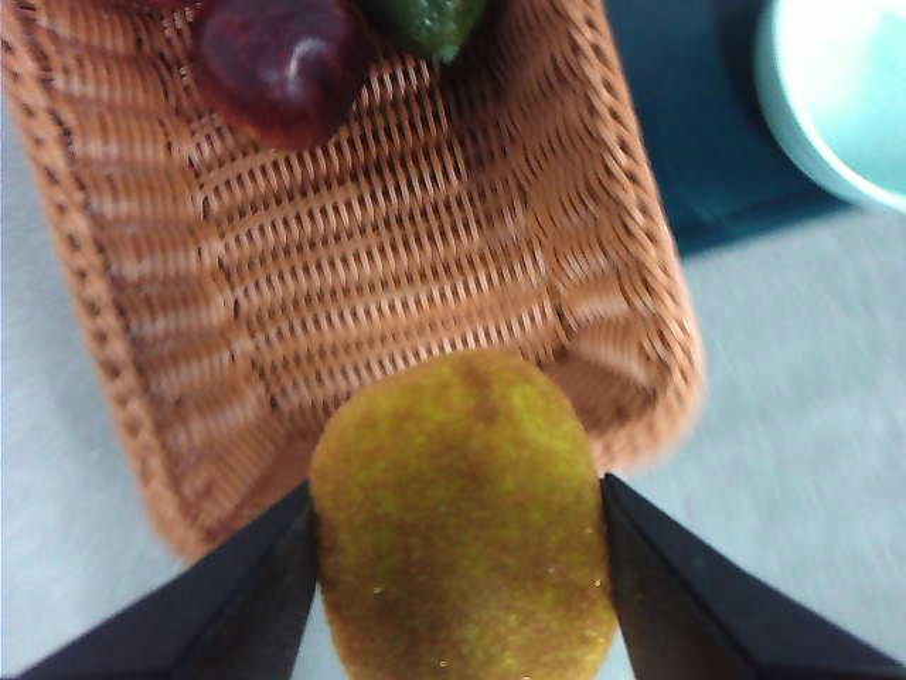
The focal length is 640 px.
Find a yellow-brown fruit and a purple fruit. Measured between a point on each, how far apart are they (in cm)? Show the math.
Yellow-brown fruit: at (460, 517), depth ≈ 10.3 cm
Purple fruit: at (285, 64), depth ≈ 21.3 cm
Gap in the image plane ≈ 13.3 cm
Depth gap = 21.3 − 10.3 = 11.0 cm
Total distance = √(gap in the image plane² + depth gap²) = √(13.3² + 11.0²) = 17.3 cm
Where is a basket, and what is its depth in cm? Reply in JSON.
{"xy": [370, 271], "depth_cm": 27.2}
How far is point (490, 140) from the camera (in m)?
0.269
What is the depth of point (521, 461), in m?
0.107
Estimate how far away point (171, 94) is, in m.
0.262
